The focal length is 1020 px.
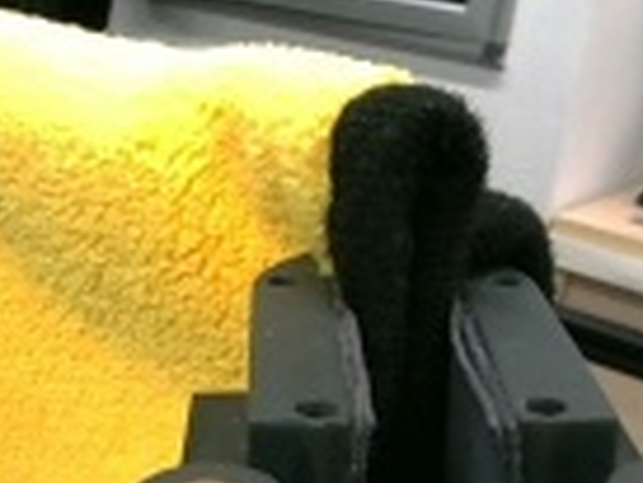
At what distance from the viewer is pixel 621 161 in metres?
1.55

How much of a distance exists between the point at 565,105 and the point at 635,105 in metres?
0.26

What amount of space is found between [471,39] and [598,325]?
1.635 ft

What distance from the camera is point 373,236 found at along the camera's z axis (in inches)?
3.63

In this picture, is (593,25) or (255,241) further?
(593,25)

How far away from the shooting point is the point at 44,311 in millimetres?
143

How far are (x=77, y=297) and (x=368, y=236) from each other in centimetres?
5.7

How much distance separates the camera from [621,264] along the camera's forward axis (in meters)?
1.29

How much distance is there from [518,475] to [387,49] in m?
1.38

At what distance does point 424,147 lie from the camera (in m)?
0.09

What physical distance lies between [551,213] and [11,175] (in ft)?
4.18

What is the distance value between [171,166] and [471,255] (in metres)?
0.04

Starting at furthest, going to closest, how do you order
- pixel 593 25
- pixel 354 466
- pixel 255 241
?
pixel 593 25
pixel 255 241
pixel 354 466

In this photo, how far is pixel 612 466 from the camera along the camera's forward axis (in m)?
0.08

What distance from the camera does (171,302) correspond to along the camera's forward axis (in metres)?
0.12

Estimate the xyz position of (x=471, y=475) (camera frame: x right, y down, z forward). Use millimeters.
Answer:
(12, 19, 84)

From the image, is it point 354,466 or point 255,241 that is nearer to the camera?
point 354,466

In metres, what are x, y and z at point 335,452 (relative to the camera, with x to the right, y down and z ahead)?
(0.001, 0.016, 0.075)

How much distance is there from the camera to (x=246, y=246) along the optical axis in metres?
0.11

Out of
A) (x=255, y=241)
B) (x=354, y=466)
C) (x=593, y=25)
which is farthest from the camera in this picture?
(x=593, y=25)

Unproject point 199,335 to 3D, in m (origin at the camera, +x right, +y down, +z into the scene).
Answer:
(-0.014, 0.011, 0.118)

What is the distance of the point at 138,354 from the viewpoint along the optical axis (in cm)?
12.8

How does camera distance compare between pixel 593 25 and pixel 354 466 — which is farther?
pixel 593 25
